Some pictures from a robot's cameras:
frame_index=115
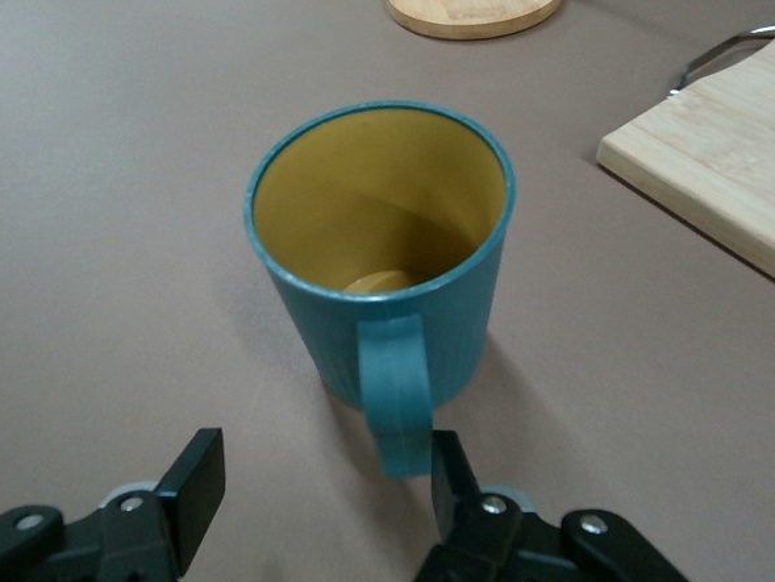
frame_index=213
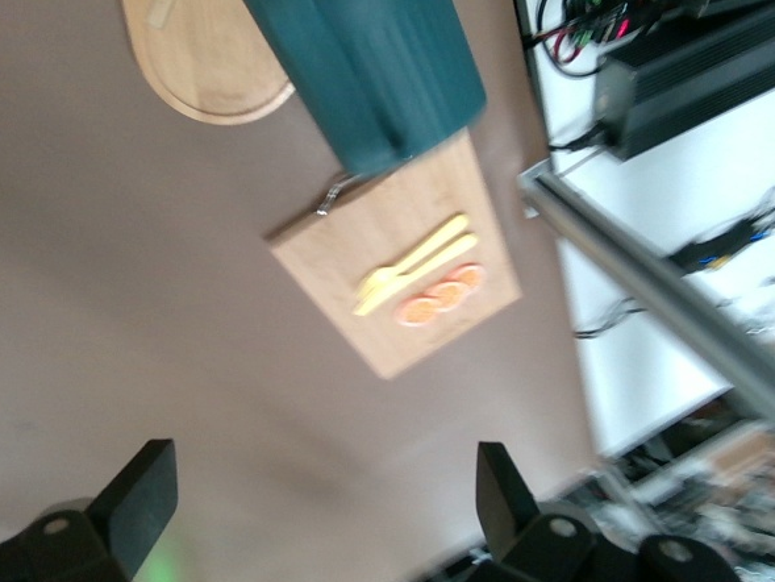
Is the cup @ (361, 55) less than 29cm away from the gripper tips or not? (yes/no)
Yes
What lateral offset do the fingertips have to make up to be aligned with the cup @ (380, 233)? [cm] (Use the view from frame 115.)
Right 2.0cm
